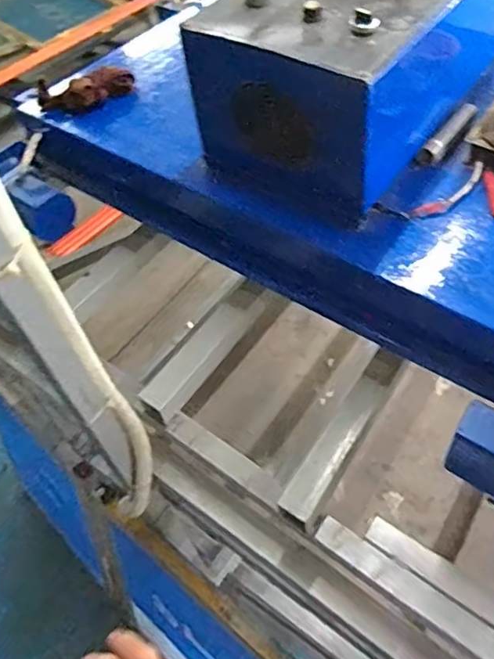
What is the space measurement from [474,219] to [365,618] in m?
0.455

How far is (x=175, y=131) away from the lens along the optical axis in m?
0.806

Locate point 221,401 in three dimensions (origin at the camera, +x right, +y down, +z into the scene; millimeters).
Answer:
(-59, 172, 1561)

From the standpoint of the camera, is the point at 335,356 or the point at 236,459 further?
the point at 335,356

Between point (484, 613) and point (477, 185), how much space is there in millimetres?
455

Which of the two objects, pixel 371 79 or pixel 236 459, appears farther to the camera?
pixel 236 459

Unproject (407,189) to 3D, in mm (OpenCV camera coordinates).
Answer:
(198, -173, 696)

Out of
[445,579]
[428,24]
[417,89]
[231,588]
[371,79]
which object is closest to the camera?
[371,79]

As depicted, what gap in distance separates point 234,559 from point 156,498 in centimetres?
41.1

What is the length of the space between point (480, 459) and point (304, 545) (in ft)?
0.826

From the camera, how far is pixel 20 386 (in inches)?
44.06

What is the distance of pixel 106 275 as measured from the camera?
34.89 inches

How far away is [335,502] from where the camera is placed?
1.404 m

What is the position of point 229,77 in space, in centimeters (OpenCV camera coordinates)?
(-2.0, -27.9, 62.3)

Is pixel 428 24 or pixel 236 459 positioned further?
pixel 236 459

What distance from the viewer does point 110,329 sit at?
70.66 inches

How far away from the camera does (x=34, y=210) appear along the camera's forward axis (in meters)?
0.820

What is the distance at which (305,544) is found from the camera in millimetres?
723

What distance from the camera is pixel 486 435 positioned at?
557mm

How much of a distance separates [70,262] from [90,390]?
0.563 m

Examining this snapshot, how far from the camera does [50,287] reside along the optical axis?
0.542 m

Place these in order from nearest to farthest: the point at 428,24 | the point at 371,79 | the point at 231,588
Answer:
the point at 371,79 → the point at 428,24 → the point at 231,588

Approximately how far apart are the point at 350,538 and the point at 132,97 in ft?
2.195
